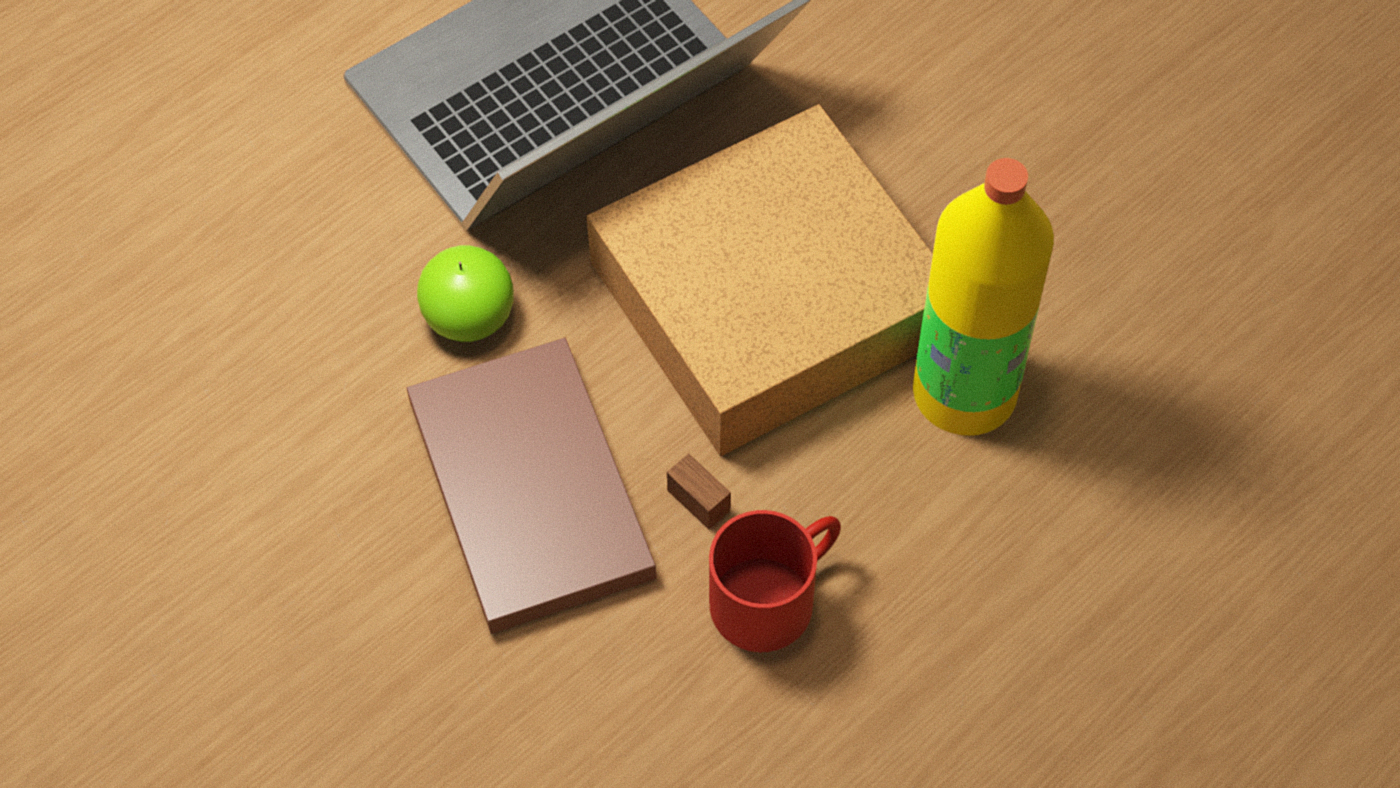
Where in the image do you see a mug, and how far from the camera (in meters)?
(765,575), 1.801 meters

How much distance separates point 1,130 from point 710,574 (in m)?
0.80

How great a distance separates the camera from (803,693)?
1755 mm

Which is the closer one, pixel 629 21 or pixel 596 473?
pixel 596 473

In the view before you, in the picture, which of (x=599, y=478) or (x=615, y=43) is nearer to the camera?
(x=599, y=478)

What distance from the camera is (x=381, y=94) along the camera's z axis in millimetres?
2031

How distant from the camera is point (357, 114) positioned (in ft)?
6.68

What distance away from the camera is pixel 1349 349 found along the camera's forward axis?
6.255 ft

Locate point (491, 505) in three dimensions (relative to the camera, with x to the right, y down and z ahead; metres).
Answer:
(-0.168, 0.090, 1.809)

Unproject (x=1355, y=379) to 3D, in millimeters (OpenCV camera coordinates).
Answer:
(552, -12, 1892)

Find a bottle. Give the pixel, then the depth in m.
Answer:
(982, 303), 1.690 m

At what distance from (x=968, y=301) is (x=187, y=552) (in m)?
0.66

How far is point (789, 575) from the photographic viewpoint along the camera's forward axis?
5.907ft

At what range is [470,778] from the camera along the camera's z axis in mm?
1722

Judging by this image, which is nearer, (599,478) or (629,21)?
(599,478)

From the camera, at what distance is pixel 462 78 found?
2.04 metres

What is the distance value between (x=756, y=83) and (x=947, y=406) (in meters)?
0.39

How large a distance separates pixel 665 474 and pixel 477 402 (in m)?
0.17

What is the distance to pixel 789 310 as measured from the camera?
6.042ft
